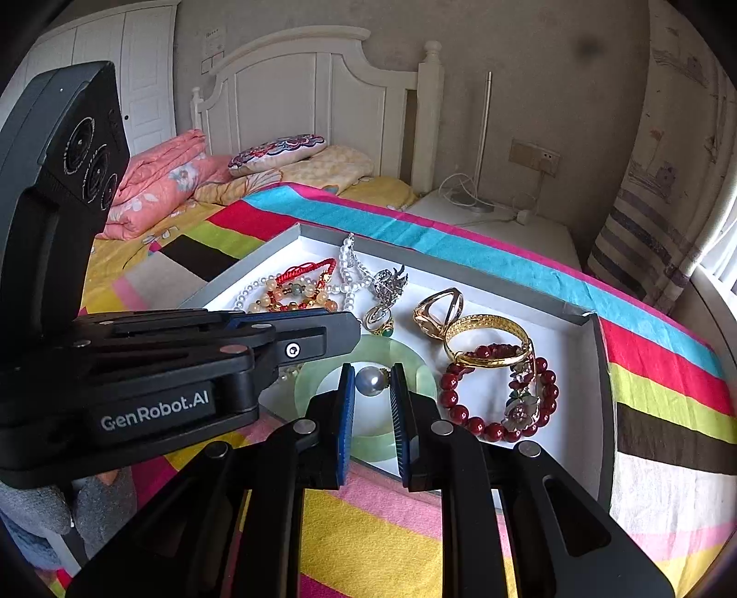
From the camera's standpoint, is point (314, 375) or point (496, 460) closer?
point (496, 460)

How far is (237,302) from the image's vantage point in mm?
207

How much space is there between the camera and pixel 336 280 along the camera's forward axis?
23.9 cm

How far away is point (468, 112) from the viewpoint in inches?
29.46

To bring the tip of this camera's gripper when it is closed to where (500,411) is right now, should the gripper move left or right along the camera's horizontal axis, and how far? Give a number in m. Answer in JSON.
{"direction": "right", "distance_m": 0.077}

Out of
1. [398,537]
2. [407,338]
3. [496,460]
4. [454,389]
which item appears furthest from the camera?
[407,338]

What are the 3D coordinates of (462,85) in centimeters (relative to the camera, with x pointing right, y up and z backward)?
(30.3, 72.5, -69.7)

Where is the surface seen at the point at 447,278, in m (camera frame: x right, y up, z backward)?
(0.063, 0.021, -0.228)

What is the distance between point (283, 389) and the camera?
15.6 cm

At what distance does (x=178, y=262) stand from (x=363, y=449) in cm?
28.9

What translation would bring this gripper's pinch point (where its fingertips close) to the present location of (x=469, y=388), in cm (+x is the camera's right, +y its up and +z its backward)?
(6.0, -1.6, -3.4)

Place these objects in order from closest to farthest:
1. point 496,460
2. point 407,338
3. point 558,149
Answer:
point 496,460 < point 407,338 < point 558,149

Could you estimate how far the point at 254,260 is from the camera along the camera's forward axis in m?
0.225

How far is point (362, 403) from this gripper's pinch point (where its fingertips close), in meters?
0.032

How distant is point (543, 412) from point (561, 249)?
693 mm

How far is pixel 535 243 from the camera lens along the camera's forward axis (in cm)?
64.6

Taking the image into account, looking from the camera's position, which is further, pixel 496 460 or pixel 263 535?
pixel 496 460

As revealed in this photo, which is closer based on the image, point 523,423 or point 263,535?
point 263,535

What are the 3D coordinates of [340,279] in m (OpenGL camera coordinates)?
(-0.026, 0.020, -0.239)

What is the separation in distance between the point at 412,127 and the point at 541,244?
593 millimetres

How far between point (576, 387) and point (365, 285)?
183 mm

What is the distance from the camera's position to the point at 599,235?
1.831 feet

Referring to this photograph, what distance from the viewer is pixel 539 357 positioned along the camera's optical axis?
0.169 m

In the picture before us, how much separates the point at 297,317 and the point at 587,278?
1.118 feet

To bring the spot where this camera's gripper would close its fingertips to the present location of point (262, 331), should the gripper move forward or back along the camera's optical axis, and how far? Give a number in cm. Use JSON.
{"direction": "back", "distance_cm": 4.0}

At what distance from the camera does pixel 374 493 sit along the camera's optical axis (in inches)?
4.57

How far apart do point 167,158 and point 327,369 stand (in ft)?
3.641
